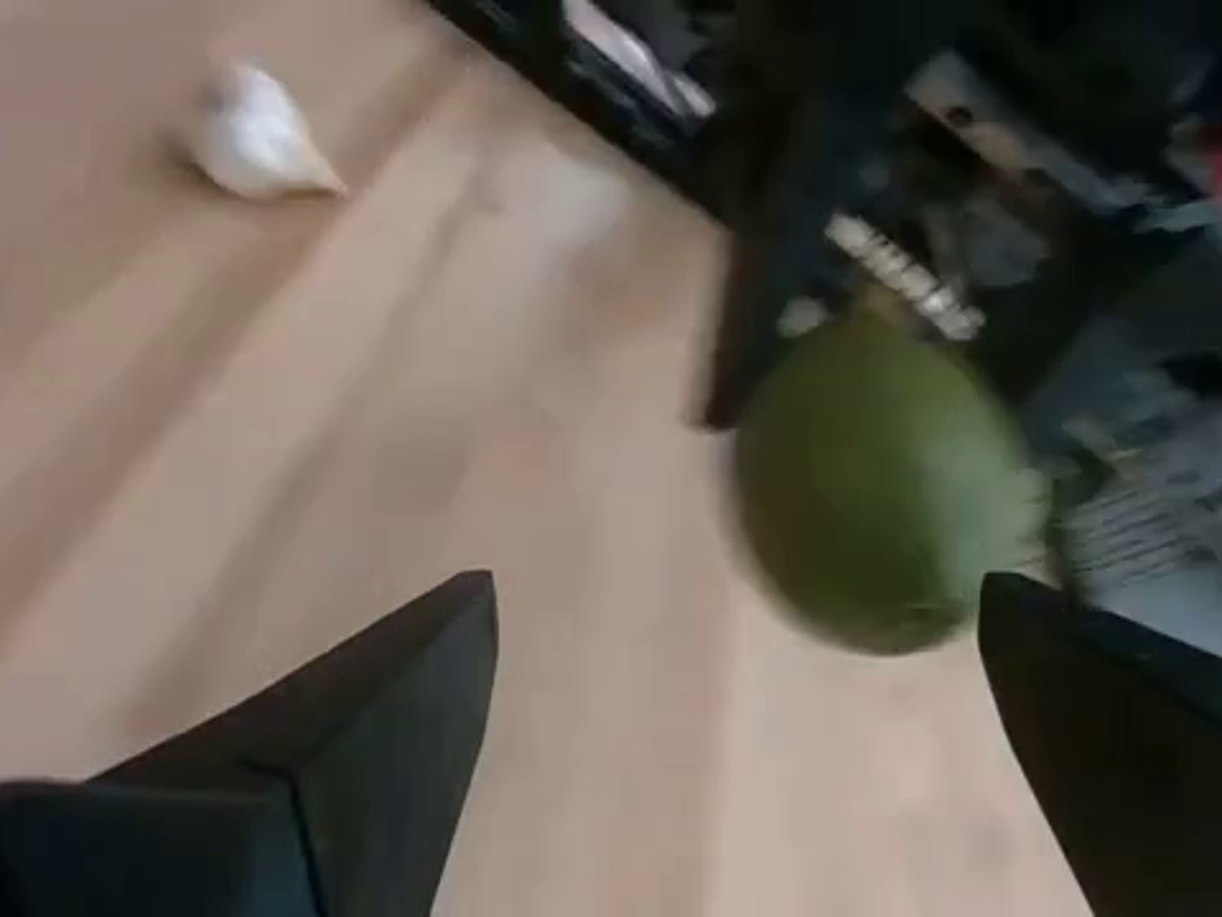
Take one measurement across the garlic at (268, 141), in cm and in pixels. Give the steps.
Physical span ≈ 4.4 cm
Endpoints: (209, 177), (305, 120)
Span in the image = √((305 − 209)² + (177 − 120)²) = 112 px
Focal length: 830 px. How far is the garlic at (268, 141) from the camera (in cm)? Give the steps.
Depth = focal length × physical span ÷ span in the image = 830 × 4.4 ÷ 112 = 32.6 cm
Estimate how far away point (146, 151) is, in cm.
32.2
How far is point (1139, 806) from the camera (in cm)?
7.2
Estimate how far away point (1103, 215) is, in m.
0.171
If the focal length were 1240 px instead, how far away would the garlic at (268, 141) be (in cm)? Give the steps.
Depth = focal length × physical span ÷ span in the image = 1240 × 4.4 ÷ 112 = 48.7 cm
